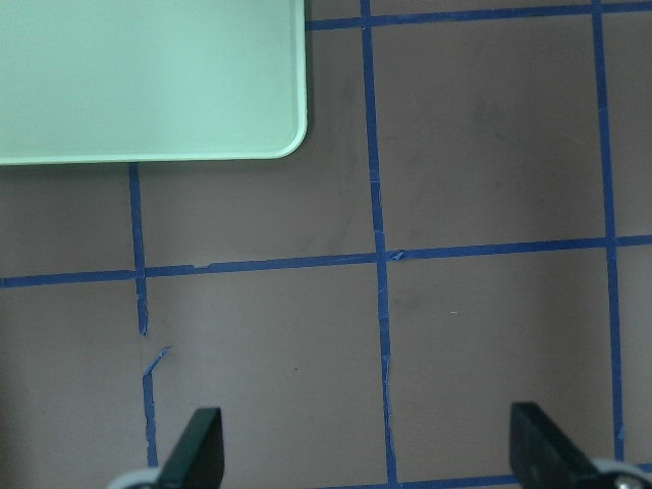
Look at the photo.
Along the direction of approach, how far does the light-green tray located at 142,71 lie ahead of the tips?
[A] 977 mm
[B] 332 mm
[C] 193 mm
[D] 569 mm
[B]
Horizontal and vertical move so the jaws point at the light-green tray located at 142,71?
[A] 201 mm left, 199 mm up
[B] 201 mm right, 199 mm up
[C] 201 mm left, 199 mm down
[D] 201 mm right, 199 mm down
[A]
